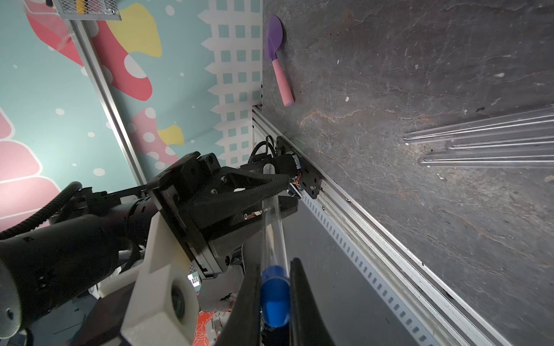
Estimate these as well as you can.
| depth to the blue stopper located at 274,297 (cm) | 7.8 |
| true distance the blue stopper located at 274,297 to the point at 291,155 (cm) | 42.9 |
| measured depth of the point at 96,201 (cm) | 17.1 |
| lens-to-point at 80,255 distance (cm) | 14.7 |
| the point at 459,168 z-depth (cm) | 21.1 |
